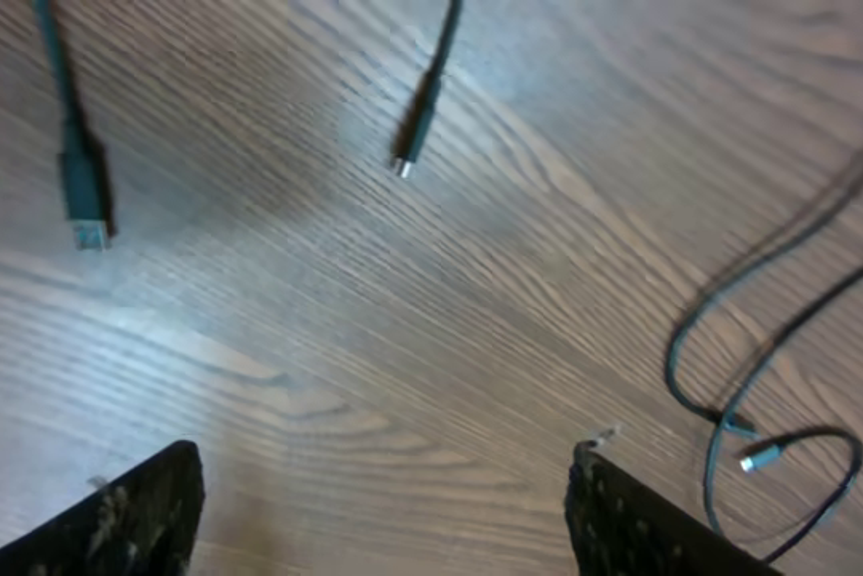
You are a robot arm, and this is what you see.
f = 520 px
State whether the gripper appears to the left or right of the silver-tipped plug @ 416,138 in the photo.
left
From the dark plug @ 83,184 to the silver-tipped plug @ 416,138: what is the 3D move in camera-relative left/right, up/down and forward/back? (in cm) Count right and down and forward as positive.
(+12.6, -2.3, +2.1)
